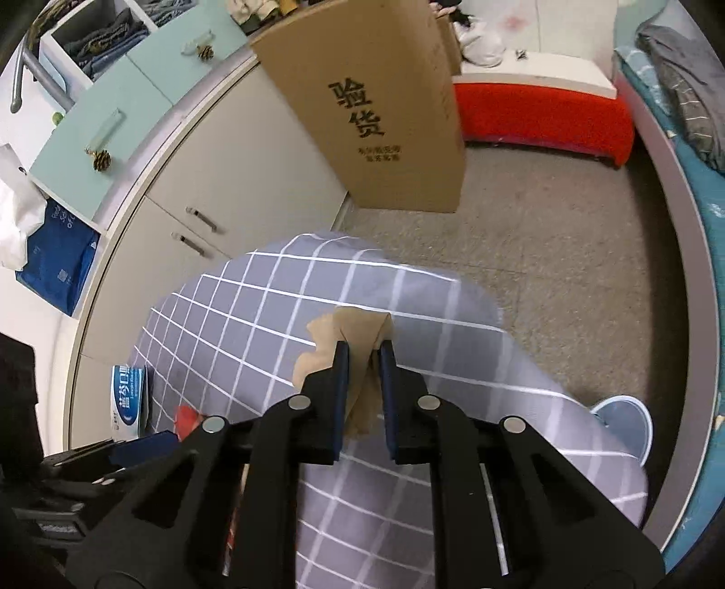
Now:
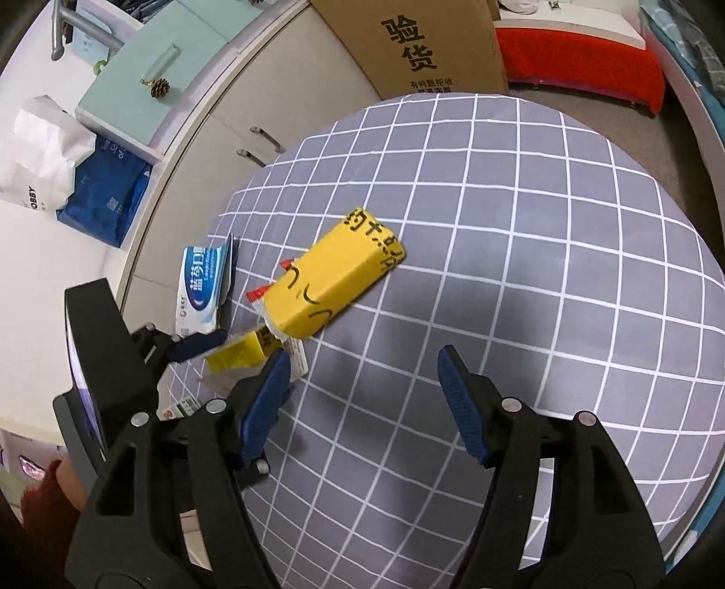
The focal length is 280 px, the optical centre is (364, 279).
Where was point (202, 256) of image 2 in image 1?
[127, 376]
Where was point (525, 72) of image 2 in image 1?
[484, 130]
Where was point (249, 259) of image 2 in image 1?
[161, 393]
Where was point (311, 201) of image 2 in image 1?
[199, 359]
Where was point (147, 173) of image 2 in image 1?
[94, 245]
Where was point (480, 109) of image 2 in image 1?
[353, 284]
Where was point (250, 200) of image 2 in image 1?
[161, 330]
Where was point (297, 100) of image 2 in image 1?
[236, 174]
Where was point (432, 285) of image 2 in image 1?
hidden
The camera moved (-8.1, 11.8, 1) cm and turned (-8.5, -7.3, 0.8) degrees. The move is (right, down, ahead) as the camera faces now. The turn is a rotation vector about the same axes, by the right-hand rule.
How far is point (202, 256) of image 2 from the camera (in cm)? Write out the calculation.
Match in image 1: (127, 376)
Lens distortion: too large to triangulate
Depth by eye ≈ 29.4 cm
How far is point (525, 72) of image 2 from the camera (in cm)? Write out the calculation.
Match in image 1: (484, 130)
Lens distortion: too large to triangulate
Depth by eye ≈ 78.3 cm
